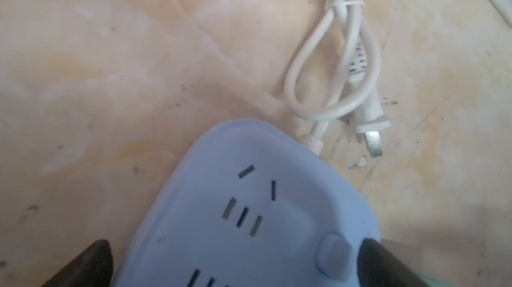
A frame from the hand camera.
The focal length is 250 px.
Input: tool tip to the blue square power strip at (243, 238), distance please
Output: Looks like 0.4 inches.
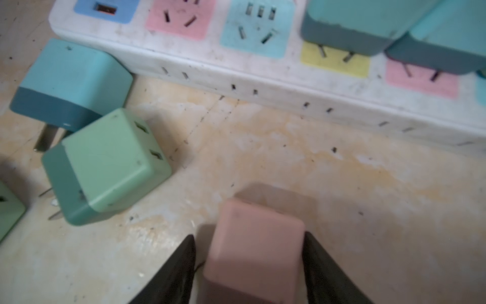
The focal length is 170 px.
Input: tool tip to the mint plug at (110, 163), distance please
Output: Looks like 3.2 inches.
